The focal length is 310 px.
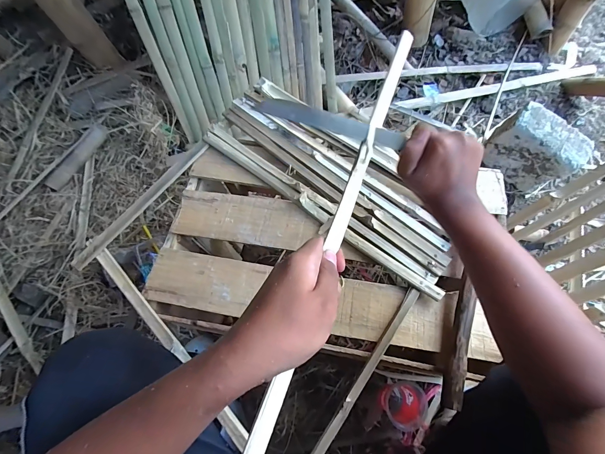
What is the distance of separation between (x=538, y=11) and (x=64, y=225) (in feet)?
5.325

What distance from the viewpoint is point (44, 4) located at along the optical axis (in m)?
0.892

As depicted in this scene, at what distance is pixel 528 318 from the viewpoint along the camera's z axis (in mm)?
293

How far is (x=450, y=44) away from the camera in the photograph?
1051mm

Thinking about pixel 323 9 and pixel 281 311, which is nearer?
pixel 281 311

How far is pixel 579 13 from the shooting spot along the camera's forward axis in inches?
35.04

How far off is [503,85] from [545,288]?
3.160 feet

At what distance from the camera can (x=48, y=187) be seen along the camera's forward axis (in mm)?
956

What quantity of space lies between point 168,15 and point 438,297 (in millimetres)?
899

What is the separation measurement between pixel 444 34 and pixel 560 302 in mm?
1111

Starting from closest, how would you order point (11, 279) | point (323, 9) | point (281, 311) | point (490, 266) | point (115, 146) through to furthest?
point (281, 311) < point (490, 266) < point (323, 9) < point (11, 279) < point (115, 146)

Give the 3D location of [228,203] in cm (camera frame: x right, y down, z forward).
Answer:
(-13.5, -4.4, 57.8)

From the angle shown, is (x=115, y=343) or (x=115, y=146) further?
(x=115, y=146)

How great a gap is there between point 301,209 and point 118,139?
77.2cm

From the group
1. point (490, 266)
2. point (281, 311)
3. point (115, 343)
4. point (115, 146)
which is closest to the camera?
point (281, 311)

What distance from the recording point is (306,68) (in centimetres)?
86.2

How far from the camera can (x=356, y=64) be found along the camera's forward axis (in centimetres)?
105.8

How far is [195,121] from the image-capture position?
0.939m

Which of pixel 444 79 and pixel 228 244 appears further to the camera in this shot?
pixel 444 79

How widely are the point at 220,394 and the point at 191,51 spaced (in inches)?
34.46

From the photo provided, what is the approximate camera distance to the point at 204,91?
886 mm

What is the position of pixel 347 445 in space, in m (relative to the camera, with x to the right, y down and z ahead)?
(0.106, 0.501, 0.697)

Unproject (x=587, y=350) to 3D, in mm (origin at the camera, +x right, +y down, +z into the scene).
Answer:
(254, 110, 258)
